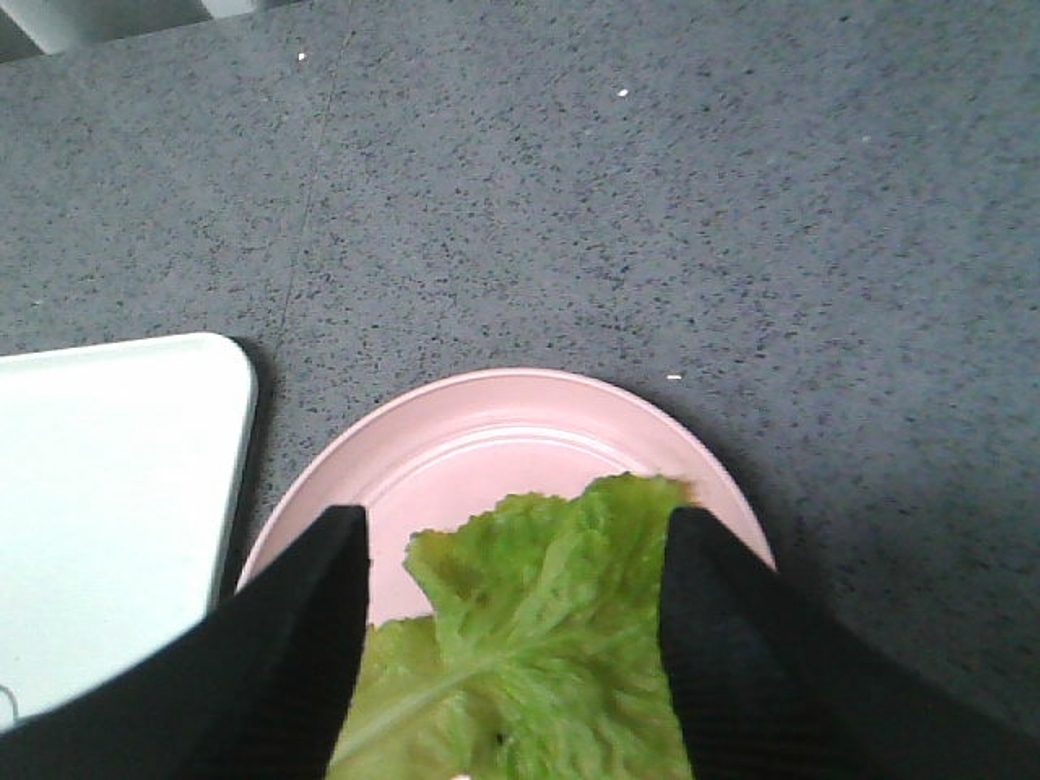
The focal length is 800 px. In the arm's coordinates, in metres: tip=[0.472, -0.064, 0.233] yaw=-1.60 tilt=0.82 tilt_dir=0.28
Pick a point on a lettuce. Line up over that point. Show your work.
Lettuce: at (532, 678)
Where the gripper would land: (653, 642)
Offset right in the image ≈ -0.039 m
Offset up in the image ≈ -0.010 m
Image right, in the arm's axes = (cos(yaw), sin(yaw)) = (cos(-1.60), sin(-1.60)) = (-0.029, -1.000)
Image up, in the arm's axes = (-sin(yaw), cos(yaw)) = (1.000, -0.029)
Move = offset right × image right + offset up × image up = -0.039 × (-0.029, -1.000) + (-0.010) × (1.000, -0.029) = (-0.009, 0.039) m
New position = tip + move = (0.472, -0.064) + (-0.009, 0.039) = (0.463, -0.025) m
Length of the move = √((-0.009)² + 0.039²) = 0.040 m
Lined up to begin with (within 0.02 m)? 0.040 ≥ 0.02, so no
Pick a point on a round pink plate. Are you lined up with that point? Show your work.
Round pink plate: at (467, 439)
Where the gripper would land: (653, 642)
Offset right in the image ≈ -0.070 m
Offset up in the image ≈ 0.077 m
Image right, in the arm's axes = (cos(yaw), sin(yaw)) = (cos(-1.60), sin(-1.60)) = (-0.029, -1.000)
Image up, in the arm's axes = (-sin(yaw), cos(yaw)) = (1.000, -0.029)
Move = offset right × image right + offset up × image up = -0.070 × (-0.029, -1.000) + 0.077 × (1.000, -0.029) = (0.079, 0.068) m
New position = tip + move = (0.472, -0.064) + (0.079, 0.068) = (0.551, 0.004) m
Length of the move = √(0.079² + 0.068²) = 0.104 m
Lined up (within 0.02 m)? 0.104 ≥ 0.02, so no
